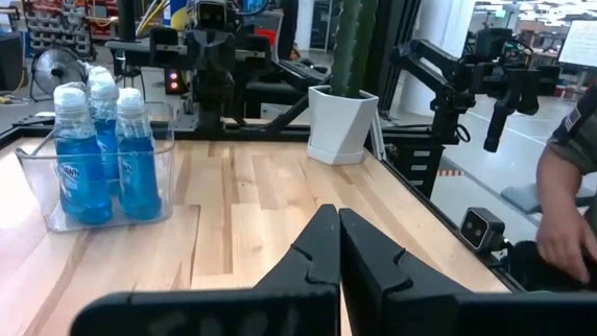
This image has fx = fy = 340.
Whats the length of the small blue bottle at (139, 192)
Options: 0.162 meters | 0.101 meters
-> 0.162 meters
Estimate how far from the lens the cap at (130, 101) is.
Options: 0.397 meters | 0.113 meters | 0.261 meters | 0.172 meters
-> 0.397 meters
